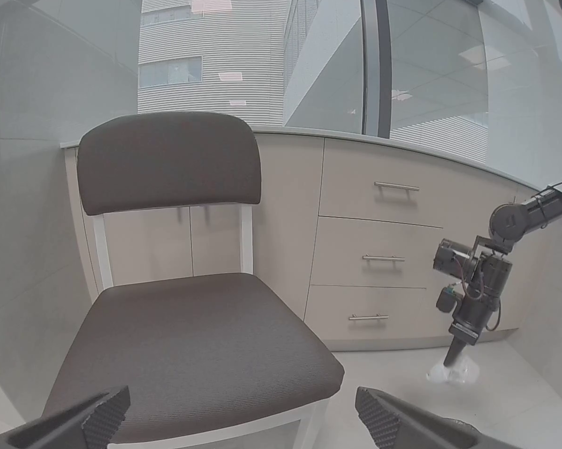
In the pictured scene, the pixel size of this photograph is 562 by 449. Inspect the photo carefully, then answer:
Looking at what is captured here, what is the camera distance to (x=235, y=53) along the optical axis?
118.9cm

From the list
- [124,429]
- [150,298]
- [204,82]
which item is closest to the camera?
[124,429]

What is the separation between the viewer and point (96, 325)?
11.30 inches

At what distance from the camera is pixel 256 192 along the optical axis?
0.551 meters

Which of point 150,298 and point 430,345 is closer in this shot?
point 150,298

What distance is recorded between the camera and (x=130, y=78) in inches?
38.35

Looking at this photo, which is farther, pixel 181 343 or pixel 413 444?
pixel 181 343

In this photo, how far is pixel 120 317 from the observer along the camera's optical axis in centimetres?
32.1

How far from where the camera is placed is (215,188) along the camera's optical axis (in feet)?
1.653

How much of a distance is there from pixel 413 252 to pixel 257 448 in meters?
0.771

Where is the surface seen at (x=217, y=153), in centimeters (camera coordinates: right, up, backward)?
(-12.8, 15.2, -49.7)

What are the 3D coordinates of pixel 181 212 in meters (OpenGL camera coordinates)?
(-0.291, 0.044, -0.685)

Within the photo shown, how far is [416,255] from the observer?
31.02 inches

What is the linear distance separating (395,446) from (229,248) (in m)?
0.695

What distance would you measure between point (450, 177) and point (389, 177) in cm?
23.2

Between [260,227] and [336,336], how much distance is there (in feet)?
1.623

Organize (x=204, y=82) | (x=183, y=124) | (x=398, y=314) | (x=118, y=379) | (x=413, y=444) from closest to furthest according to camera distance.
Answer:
(x=413, y=444) → (x=118, y=379) → (x=183, y=124) → (x=398, y=314) → (x=204, y=82)

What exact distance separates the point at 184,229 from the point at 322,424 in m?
0.730

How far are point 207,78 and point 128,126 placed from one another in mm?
997

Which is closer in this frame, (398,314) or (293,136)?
(293,136)

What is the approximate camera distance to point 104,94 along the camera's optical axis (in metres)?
0.779

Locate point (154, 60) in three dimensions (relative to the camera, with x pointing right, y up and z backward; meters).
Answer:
(-0.638, 0.935, -1.112)

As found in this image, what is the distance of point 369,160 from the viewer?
0.704 metres
